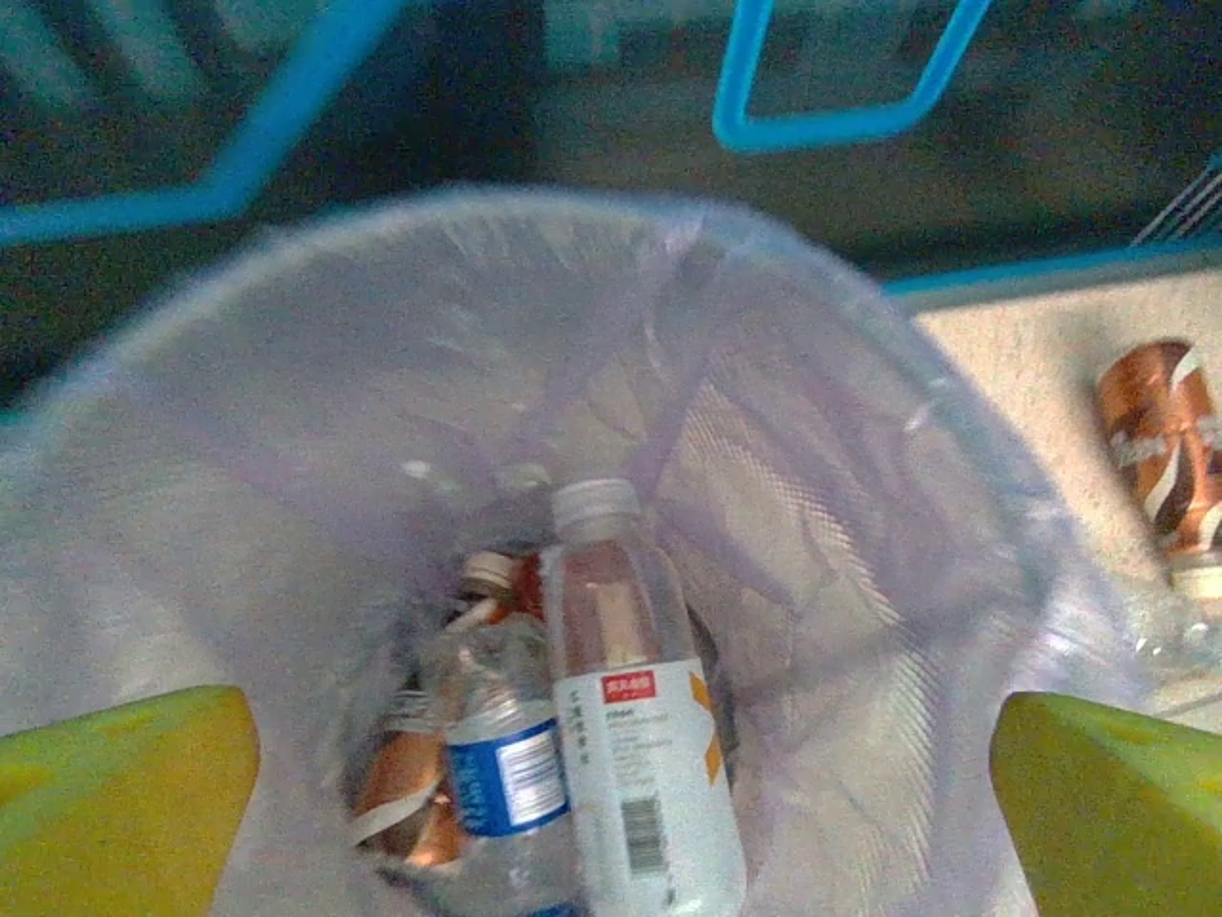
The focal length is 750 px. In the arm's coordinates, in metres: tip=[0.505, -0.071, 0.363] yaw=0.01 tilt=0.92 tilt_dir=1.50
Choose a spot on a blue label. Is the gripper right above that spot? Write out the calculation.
Blue label: pixel (506, 778)
Going straight down, the gripper lands at: (569, 784)
Offset right in the image ≈ -0.026 m
Offset up in the image ≈ 0.002 m
Image right, in the arm's axes = (cos(yaw), sin(yaw)) = (cos(0.01), sin(0.01)) = (1.000, 0.010)
Image up, in the arm's axes = (-sin(yaw), cos(yaw)) = (-0.010, 1.000)
Move = offset right × image right + offset up × image up = -0.026 × (1.000, 0.010) + 0.002 × (-0.010, 1.000) = (-0.026, 0.002) m
New position = tip + move = (0.505, -0.071) + (-0.026, 0.002) = (0.479, -0.069) m
Length of the move = √((-0.026)² + 0.002²) = 0.026 m
Lined up (within 0.02 m)? 0.026 ≥ 0.02, so no
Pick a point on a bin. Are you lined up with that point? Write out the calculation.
Bin: pixel (249, 495)
Going straight down, the gripper lands at: (569, 784)
Offset right in the image ≈ -0.102 m
Offset up in the image ≈ 0.076 m
Image right, in the arm's axes = (cos(yaw), sin(yaw)) = (cos(0.01), sin(0.01)) = (1.000, 0.010)
Image up, in the arm's axes = (-sin(yaw), cos(yaw)) = (-0.010, 1.000)
Move = offset right × image right + offset up × image up = -0.102 × (1.000, 0.010) + 0.076 × (-0.010, 1.000) = (-0.103, 0.075) m
New position = tip + move = (0.505, -0.071) + (-0.103, 0.075) = (0.402, 0.004) m
Length of the move = √((-0.103)² + 0.075²) = 0.127 m
Lined up (within 0.02 m)? 0.127 ≥ 0.02, so no
